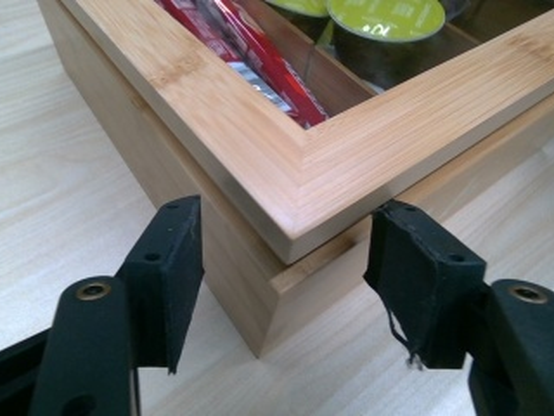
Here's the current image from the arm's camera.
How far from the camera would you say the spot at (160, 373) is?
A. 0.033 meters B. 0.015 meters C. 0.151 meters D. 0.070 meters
C

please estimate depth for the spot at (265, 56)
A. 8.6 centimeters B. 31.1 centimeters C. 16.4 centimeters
C

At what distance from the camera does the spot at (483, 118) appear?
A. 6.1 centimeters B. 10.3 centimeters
B

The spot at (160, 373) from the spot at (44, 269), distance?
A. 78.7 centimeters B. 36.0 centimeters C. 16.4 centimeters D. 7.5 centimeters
D

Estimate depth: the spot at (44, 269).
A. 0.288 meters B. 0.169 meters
B

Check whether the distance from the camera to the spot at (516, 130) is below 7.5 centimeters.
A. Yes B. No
B

